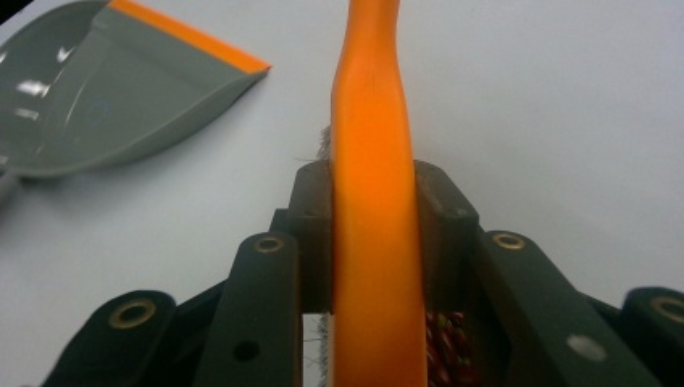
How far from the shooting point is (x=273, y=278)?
0.06m

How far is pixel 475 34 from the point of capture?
0.22 m

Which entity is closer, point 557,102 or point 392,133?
point 392,133

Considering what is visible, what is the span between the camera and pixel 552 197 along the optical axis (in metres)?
0.17

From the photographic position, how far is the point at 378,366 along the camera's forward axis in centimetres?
7.5

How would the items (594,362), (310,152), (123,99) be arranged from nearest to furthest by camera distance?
1. (594,362)
2. (310,152)
3. (123,99)

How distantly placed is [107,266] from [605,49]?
308 mm

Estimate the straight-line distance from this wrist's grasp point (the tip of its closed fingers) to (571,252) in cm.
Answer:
10.6

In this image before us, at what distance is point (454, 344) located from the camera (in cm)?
13.9

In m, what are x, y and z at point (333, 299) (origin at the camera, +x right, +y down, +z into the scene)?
(-0.002, 0.024, 0.081)

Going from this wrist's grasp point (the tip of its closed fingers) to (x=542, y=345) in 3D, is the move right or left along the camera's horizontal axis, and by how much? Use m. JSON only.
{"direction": "right", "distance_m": 0.019}

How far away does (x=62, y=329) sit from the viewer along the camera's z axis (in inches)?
7.30

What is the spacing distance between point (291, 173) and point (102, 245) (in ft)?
0.39

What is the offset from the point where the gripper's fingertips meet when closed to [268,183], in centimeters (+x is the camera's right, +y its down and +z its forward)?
(-5.0, -1.5, 8.8)

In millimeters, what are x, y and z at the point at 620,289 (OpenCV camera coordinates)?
(119, 40, 147)

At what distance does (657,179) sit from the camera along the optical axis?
16.3 centimetres

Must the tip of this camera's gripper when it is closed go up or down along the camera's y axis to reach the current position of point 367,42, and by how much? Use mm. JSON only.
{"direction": "up", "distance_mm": 47}

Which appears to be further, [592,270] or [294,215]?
[592,270]

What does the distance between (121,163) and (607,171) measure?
0.26 metres

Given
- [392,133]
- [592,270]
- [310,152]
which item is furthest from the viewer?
[310,152]

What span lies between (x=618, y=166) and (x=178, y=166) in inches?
9.47

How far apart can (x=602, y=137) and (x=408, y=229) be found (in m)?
0.15

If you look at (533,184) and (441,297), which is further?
(533,184)

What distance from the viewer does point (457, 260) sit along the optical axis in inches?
3.05

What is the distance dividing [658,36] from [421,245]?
217 millimetres

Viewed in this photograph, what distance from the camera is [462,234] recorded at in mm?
76

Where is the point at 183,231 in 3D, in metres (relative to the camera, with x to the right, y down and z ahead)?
(-0.089, 0.021, 0.197)
